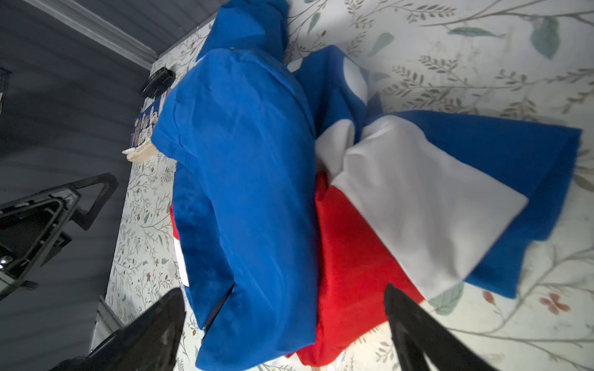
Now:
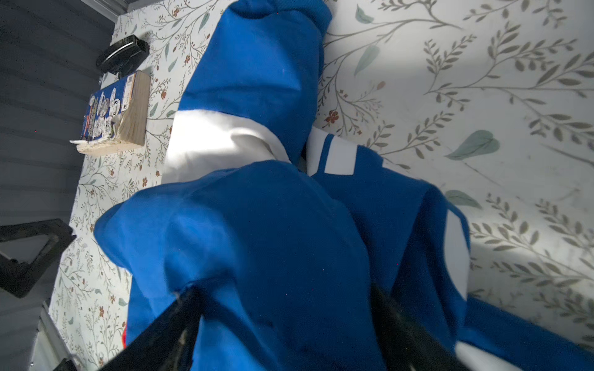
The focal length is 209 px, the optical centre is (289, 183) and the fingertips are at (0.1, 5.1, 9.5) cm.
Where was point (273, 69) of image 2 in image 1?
[249, 28]
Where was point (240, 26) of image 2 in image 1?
[227, 12]
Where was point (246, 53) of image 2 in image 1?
[232, 25]
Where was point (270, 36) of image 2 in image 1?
[245, 12]
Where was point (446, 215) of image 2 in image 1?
[343, 59]
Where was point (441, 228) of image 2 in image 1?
[341, 67]
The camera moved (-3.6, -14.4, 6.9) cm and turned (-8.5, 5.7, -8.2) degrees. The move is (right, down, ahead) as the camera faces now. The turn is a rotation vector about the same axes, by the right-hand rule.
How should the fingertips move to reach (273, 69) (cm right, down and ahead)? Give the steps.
Match in image 1: (249, 28)
Lens distortion: small, but non-square pixels can throw off triangulation
Depth by eye ≈ 14.8 cm
Right of the camera ≈ -1.1 cm
Down from the camera ≈ -7.5 cm
Offset = (right, down, depth) - fingertips = (-1.1, -7.5, 14.8) - (0.1, 5.1, 9.5) = (-1.2, -12.6, 5.3) cm
Between the fingers? no
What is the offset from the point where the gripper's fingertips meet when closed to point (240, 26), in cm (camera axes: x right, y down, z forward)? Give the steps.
Match in image 1: (227, 12)
Lens distortion: small, but non-square pixels can throw off triangulation
Depth by eye ≈ 15.5 cm
Right of the camera ≈ -3.6 cm
Down from the camera ≈ -10.9 cm
Offset = (right, down, depth) - fingertips = (-3.6, -10.9, 15.5) - (0.1, 5.1, 9.5) = (-3.7, -16.0, 6.0) cm
Between the fingers? no
